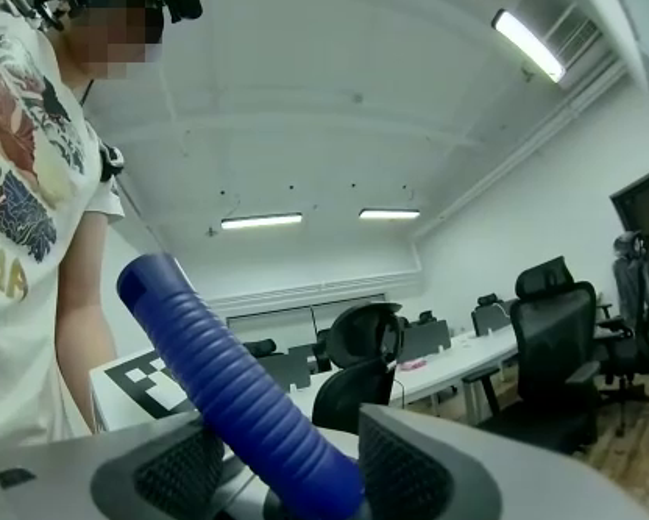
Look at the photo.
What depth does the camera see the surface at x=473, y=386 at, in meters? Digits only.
1.829

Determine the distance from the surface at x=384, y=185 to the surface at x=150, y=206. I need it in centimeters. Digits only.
410.4

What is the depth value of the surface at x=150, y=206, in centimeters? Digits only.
326.3

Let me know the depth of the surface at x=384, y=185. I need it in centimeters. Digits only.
440.0

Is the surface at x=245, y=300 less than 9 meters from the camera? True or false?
True

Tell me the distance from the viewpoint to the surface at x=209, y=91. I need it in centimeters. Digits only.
208.7

